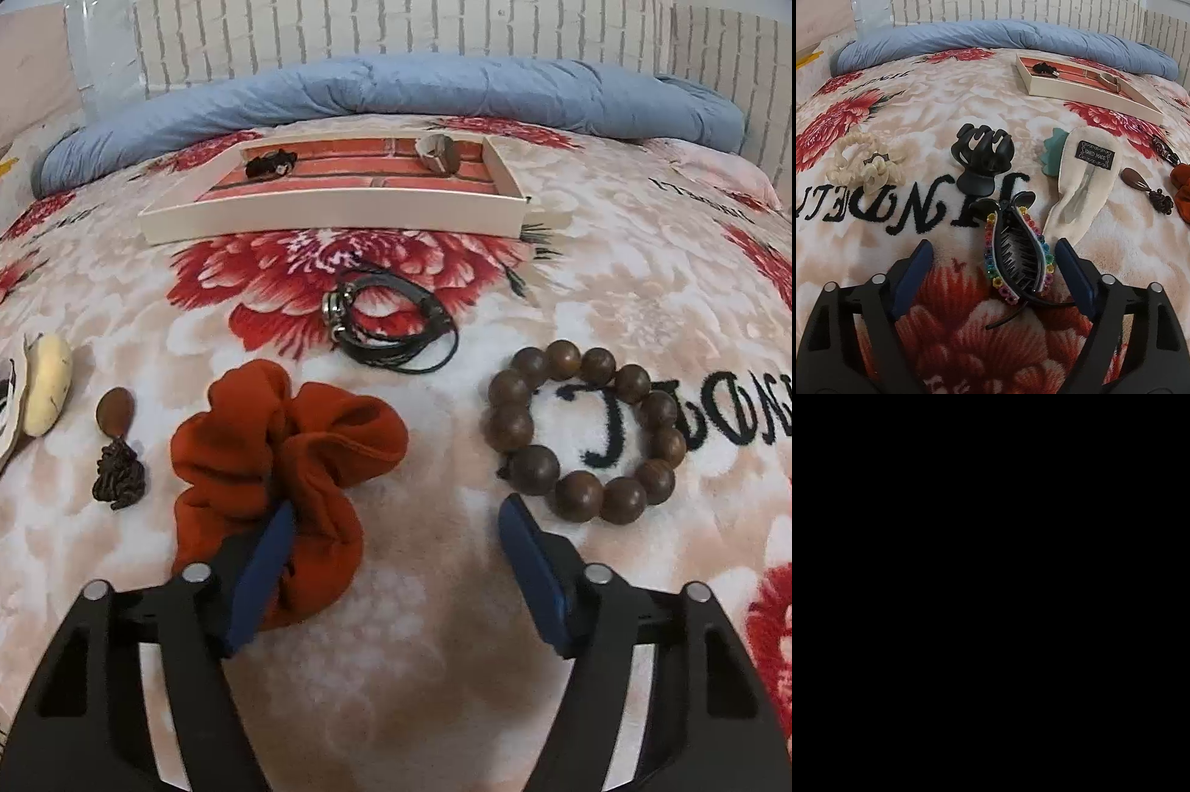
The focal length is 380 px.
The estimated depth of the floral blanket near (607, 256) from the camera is 246 mm.
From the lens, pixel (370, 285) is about 208 mm away.
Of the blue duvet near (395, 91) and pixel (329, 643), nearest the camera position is pixel (329, 643).
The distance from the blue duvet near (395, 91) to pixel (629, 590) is 858 mm.
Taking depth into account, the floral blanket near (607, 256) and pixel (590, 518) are 222 mm apart.
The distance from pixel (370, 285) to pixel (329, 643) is 179 mm.
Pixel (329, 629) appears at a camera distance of 93 mm.
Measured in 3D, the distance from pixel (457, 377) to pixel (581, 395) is 60 mm.
